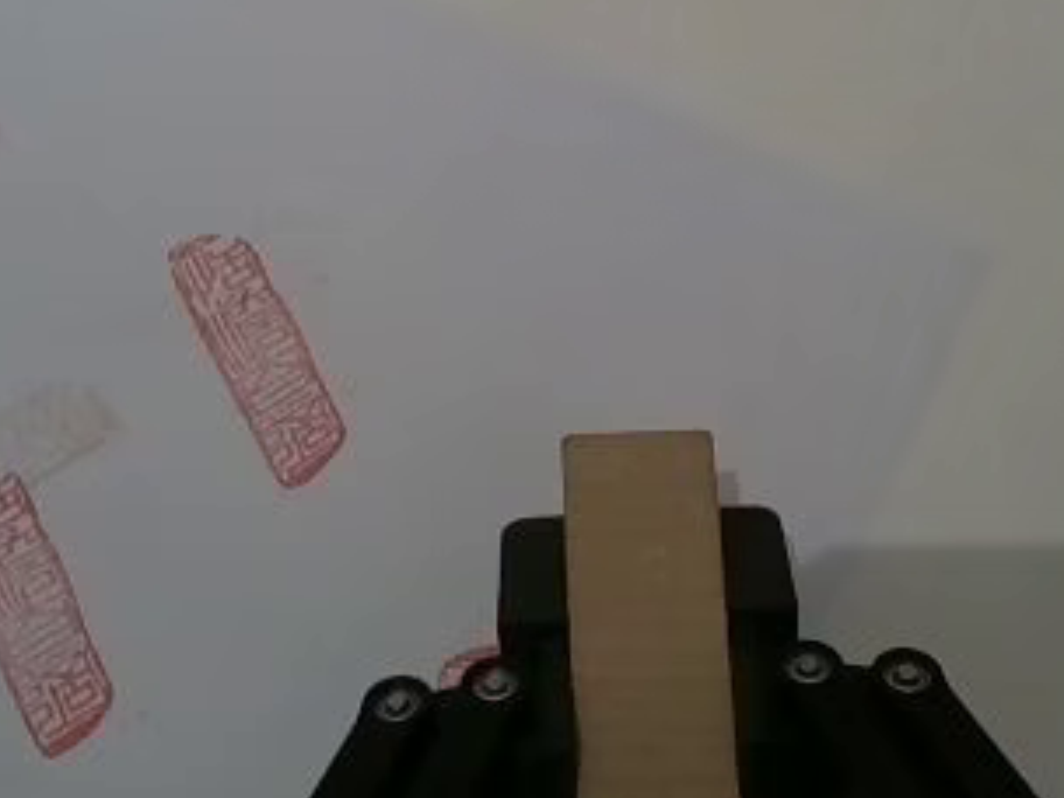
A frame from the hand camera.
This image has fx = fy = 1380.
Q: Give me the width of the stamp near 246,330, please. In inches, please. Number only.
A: 0.5
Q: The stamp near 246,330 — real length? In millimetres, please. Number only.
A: 39
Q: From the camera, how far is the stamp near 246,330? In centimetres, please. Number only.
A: 19.7
